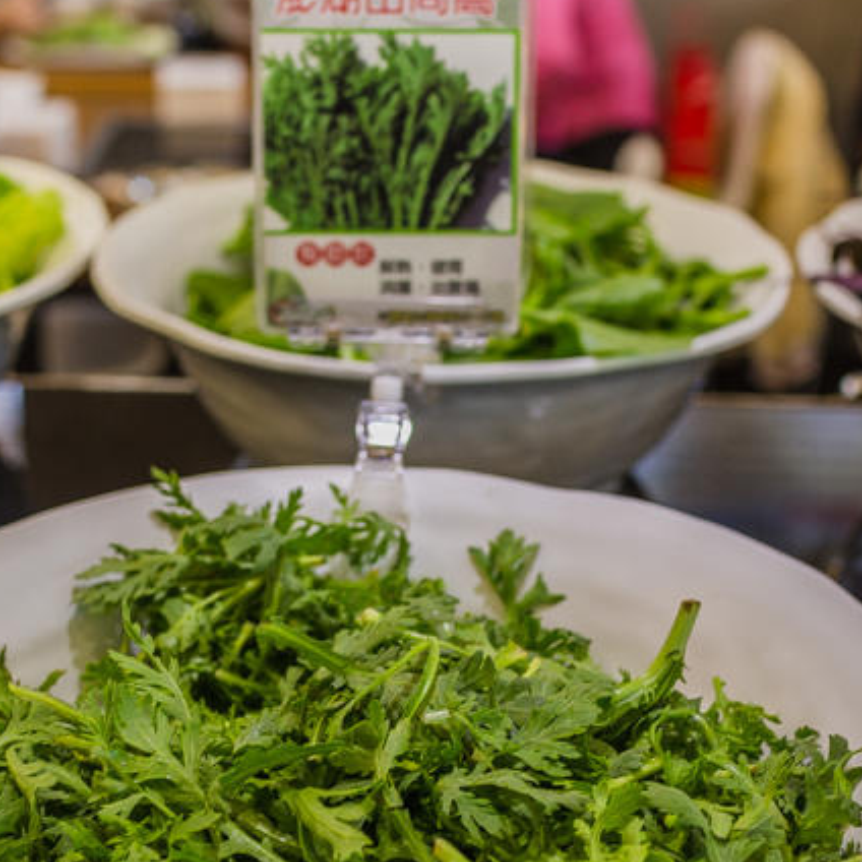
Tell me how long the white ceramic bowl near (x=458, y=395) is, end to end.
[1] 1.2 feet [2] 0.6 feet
[1]

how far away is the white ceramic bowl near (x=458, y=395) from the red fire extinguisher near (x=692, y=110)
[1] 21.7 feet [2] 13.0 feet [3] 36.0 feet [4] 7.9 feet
[4]

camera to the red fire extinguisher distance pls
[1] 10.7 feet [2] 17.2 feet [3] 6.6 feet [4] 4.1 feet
[1]

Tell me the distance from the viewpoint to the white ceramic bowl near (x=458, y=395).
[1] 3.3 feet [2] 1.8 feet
[1]

